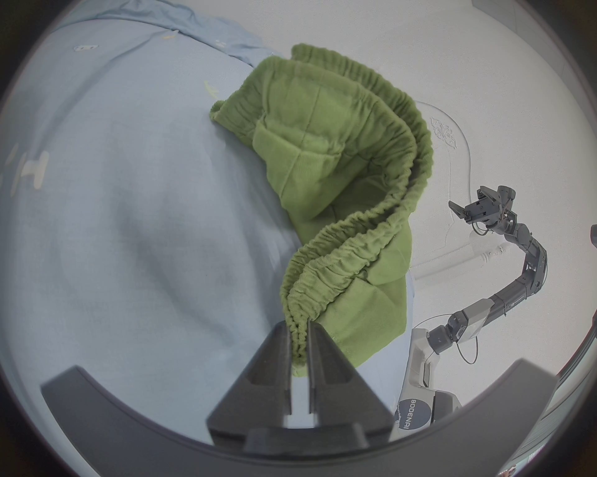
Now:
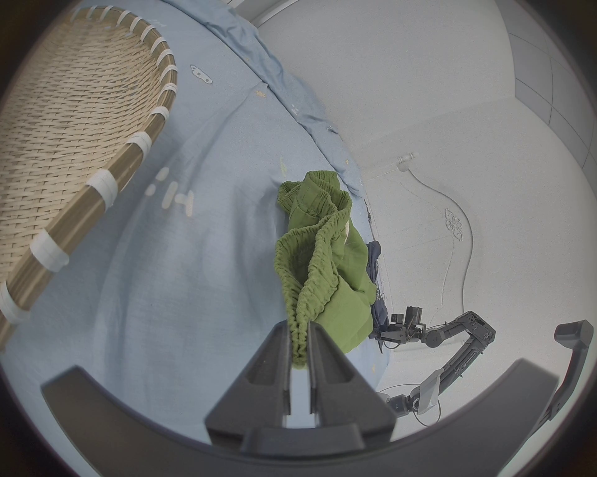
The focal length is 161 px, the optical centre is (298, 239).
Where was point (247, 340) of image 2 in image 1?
[199, 373]
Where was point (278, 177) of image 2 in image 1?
[205, 99]
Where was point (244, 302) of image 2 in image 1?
[161, 305]
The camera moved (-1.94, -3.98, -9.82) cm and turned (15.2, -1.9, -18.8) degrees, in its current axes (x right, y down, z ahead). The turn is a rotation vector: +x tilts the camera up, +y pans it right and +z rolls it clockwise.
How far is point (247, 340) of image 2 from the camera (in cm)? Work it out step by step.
In image 1: (199, 373)
Lens distortion: too large to triangulate
Estimated depth ≈ 14.1 cm
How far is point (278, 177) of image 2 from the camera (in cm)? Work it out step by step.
In image 1: (205, 99)
Lens distortion: too large to triangulate
Estimated depth ≈ 27.4 cm
